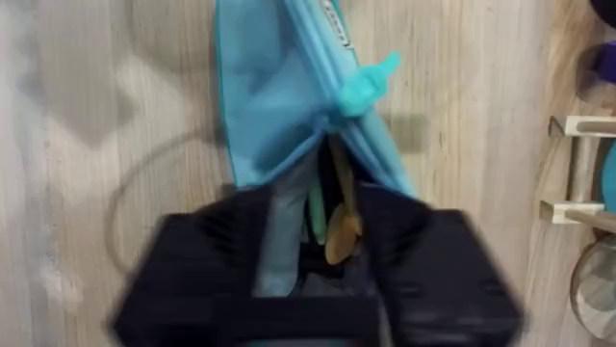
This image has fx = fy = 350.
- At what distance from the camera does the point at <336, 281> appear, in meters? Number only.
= 0.254
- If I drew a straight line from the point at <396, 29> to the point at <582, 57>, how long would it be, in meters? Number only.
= 0.151
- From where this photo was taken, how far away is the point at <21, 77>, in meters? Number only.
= 0.238
